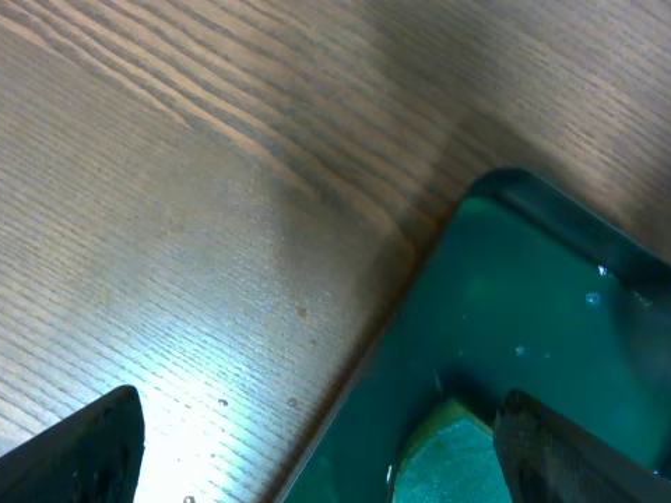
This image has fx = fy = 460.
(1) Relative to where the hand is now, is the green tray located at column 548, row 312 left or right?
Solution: right
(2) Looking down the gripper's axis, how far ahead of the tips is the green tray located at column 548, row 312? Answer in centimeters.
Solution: around 14.1 cm
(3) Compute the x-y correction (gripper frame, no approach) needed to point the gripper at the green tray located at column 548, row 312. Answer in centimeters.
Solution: right: 12.7 cm, down: 6.8 cm
